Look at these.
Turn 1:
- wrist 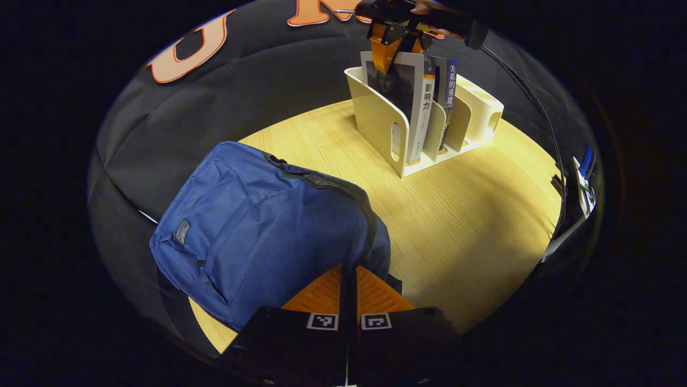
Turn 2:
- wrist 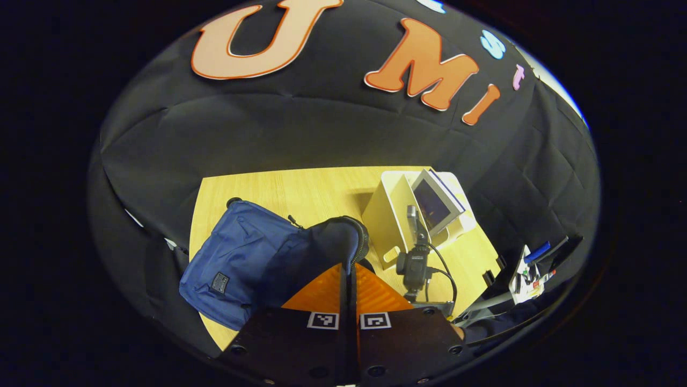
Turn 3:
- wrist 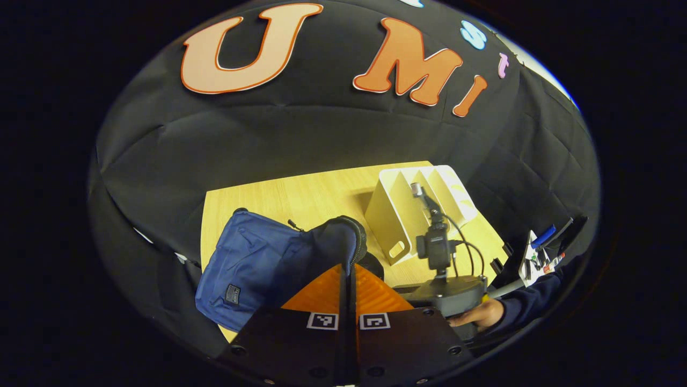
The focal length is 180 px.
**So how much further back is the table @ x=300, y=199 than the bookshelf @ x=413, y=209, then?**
Around 4.9 in

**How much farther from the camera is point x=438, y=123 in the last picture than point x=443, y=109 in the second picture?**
5.7 in

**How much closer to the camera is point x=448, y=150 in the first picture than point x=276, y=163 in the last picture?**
9.5 in

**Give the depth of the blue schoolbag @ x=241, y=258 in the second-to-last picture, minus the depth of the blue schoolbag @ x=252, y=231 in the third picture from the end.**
3.4 in

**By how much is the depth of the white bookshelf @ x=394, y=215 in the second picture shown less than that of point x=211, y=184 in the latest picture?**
4.2 in

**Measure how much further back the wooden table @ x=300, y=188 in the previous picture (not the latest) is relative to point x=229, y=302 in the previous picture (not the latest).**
Around 14.4 in

